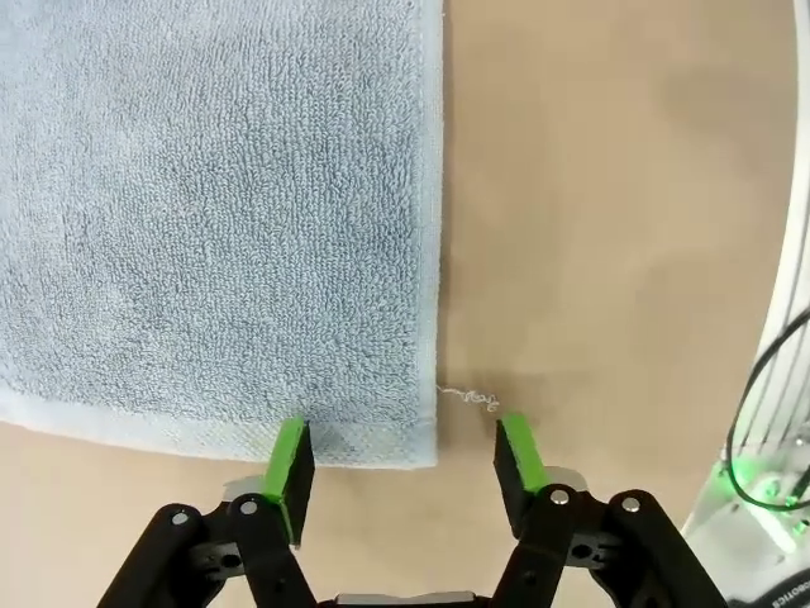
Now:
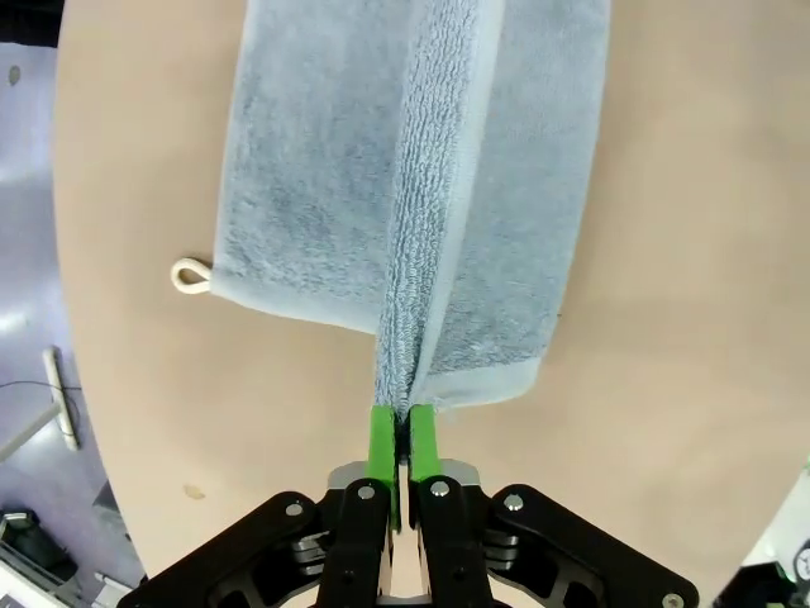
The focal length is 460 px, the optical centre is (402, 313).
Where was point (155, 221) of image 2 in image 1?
out of view
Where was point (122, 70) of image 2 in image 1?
out of view
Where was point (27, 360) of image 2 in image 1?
out of view
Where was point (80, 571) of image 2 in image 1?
out of view
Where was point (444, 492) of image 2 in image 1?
on the gripper
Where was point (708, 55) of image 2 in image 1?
out of view
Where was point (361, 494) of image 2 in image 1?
on the gripper
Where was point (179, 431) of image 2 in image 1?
out of view
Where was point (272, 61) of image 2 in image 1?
out of view
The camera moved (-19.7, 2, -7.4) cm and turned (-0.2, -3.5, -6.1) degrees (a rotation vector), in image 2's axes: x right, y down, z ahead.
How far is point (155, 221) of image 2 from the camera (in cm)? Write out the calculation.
In image 1: out of view, so can't triangulate
Depth by eye ≈ 24.9 cm
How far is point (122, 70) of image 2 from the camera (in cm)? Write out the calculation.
In image 1: out of view, so can't triangulate
Depth by eye ≈ 21.6 cm
